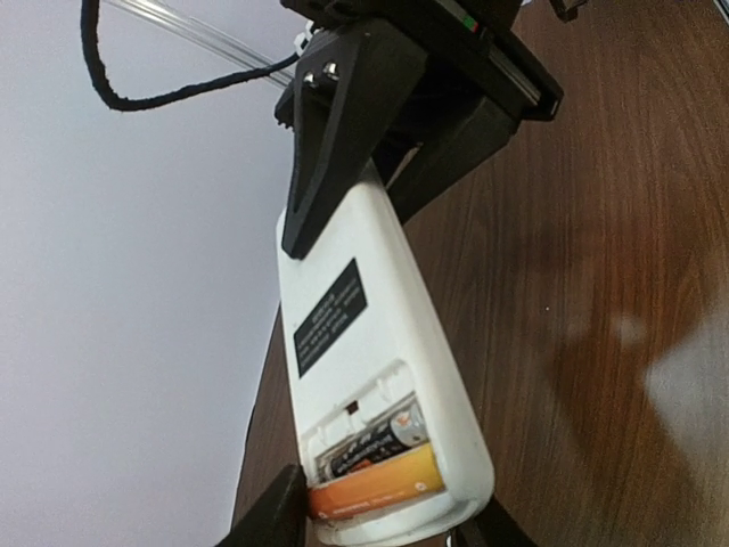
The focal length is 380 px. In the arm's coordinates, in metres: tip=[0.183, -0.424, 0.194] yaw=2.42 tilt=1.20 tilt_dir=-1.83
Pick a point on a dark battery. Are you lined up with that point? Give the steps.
Dark battery: at (395, 433)
Going straight down, the gripper lands at: (378, 483)
Gap right in the picture ≈ 0.023 m
Gap up in the picture ≈ 0.009 m
Picture right, in the arm's axes = (cos(yaw), sin(yaw)) = (cos(2.42), sin(2.42)) = (-0.751, 0.661)
Picture up, in the arm's axes = (-sin(yaw), cos(yaw)) = (-0.661, -0.751)
Move = gap right * picture right + gap up * picture up = 0.023 * (-0.751, 0.661) + 0.009 * (-0.661, -0.751) = (-0.023, 0.008) m
New position = tip + move = (0.183, -0.424) + (-0.023, 0.008) = (0.160, -0.416) m
Distance to move = sqrt((-0.023)^2 + 0.008^2) = 0.024 m
Lined up (within 0.02 m)? 0.024 >= 0.02, so no
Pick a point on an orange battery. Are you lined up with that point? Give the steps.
Orange battery: at (406, 478)
Going straight down, the gripper lands at: (378, 483)
Gap right in the picture ≈ 0.025 m
Gap up in the picture ≈ 0.000 m
Picture right, in the arm's axes = (cos(yaw), sin(yaw)) = (cos(2.42), sin(2.42)) = (-0.751, 0.661)
Picture up, in the arm's axes = (-sin(yaw), cos(yaw)) = (-0.661, -0.751)
Move = gap right * picture right + gap up * picture up = 0.025 * (-0.751, 0.661) + 0.000 * (-0.661, -0.751) = (-0.019, 0.017) m
New position = tip + move = (0.183, -0.424) + (-0.019, 0.017) = (0.164, -0.407) m
Distance to move = sqrt((-0.019)^2 + 0.017^2) = 0.025 m
Lined up (within 0.02 m)? 0.025 >= 0.02, so no
